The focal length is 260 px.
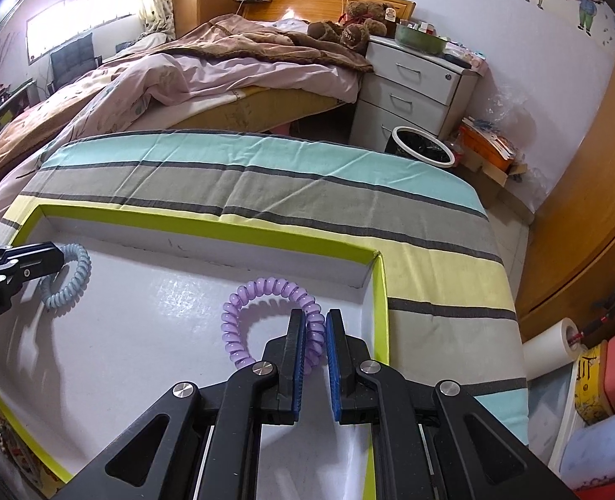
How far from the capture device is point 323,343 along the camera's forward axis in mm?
121

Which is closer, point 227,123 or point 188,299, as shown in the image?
point 188,299

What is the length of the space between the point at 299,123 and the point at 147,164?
3.480 ft

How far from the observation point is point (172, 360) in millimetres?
111

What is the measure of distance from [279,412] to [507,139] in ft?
4.761

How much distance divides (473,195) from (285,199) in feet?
0.625

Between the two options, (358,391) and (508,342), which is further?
(508,342)

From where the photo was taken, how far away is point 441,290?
150 millimetres

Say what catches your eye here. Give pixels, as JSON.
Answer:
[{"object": "purple coil bracelet", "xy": [236, 332]}]

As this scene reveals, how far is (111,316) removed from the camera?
117 millimetres

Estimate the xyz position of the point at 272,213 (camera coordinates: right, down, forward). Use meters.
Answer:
(-0.025, -0.026, 0.178)

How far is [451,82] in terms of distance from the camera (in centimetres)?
65.9

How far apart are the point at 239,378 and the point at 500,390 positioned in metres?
0.152

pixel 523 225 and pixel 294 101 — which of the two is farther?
pixel 523 225

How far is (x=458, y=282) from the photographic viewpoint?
0.155 meters

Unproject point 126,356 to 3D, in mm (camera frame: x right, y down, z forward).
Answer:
(-100, 58, 106)

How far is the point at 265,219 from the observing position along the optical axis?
0.174m

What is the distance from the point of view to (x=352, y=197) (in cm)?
19.5
